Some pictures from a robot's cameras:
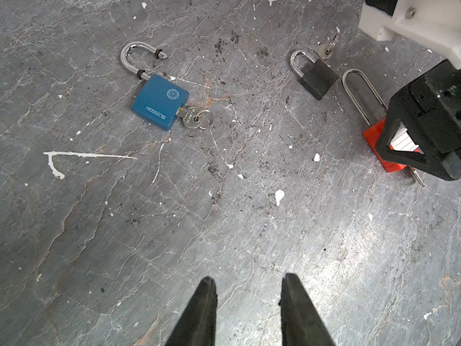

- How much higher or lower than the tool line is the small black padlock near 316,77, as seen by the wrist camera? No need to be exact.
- 24 millimeters up
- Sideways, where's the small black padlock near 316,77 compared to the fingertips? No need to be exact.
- 70 millimeters right
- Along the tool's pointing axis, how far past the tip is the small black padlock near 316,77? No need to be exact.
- around 202 millimeters
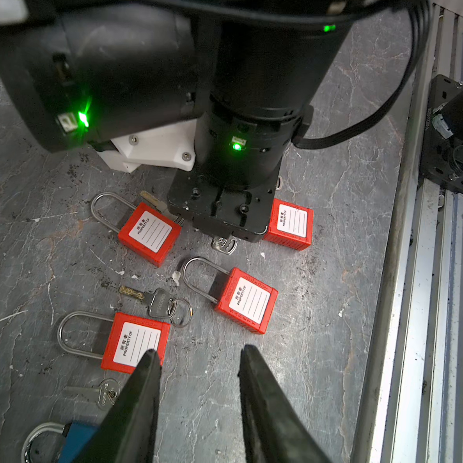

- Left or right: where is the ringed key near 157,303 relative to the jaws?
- left
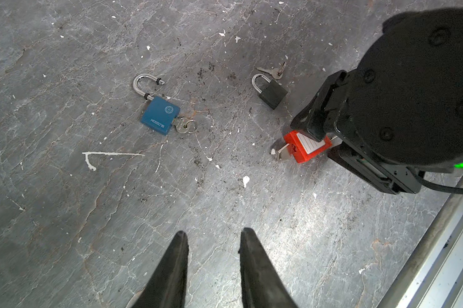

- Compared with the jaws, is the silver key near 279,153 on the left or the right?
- right
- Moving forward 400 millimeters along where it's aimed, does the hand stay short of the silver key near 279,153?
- no
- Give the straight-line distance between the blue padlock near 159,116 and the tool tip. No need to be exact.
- around 184 millimeters
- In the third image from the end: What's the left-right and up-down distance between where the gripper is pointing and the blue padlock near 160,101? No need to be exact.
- 72 millimeters left and 16 millimeters up
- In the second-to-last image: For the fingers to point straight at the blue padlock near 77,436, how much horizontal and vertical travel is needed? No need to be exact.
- 85 millimeters left and 123 millimeters down
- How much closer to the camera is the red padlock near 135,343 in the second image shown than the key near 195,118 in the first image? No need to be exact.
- 33 millimeters
